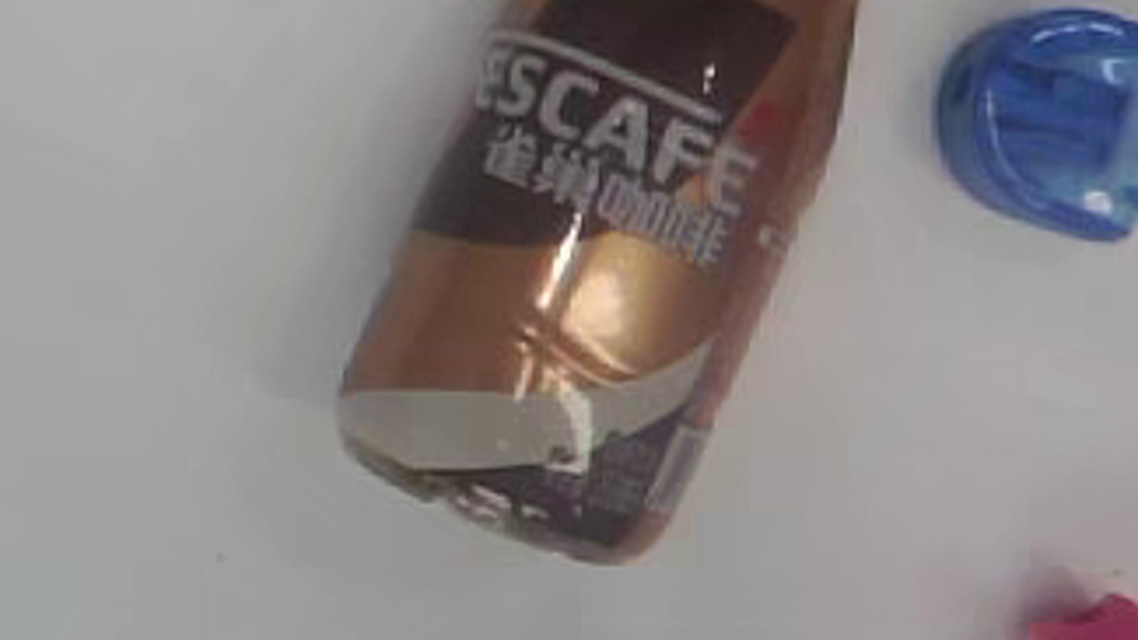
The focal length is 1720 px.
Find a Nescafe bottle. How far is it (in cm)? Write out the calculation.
Location: (618, 197)
Opposite edges: (504, 8), (832, 150)
Span in pixels = √((832 - 504)² + (150 - 8)²) = 357 px
True span ≈ 5.4 cm
Distance from the camera = focal length × true span / span in pixels = 1720 × 5.4 / 357 = 26.0 cm
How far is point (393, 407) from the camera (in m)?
0.256
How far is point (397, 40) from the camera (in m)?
0.294
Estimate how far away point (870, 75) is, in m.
0.306
